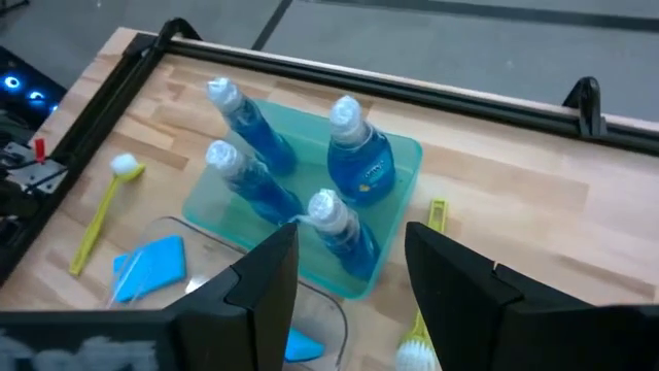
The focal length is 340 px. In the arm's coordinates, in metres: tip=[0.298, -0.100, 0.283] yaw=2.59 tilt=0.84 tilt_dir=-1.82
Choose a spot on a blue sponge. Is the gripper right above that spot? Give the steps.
Blue sponge: at (157, 271)
Spot straight below the gripper: (421, 307)
Error right in the picture ≈ -0.343 m
Error up in the picture ≈ 0.051 m
Picture right, in the arm's axes = (cos(yaw), sin(yaw)) = (cos(2.59), sin(2.59)) = (-0.852, 0.524)
Picture up, in the arm's axes = (-sin(yaw), cos(yaw)) = (-0.524, -0.852)
Move = error right × picture right + error up × picture up = -0.343 × (-0.852, 0.524) + 0.051 × (-0.524, -0.852) = (0.266, -0.223) m
Goal = tip + move = (0.298, -0.100) + (0.266, -0.223) = (0.564, -0.323) m
Length of the move = √(0.266² + (-0.223)²) = 0.347 m
Lined up (within 0.02 m)? 0.347 ≥ 0.02, so no
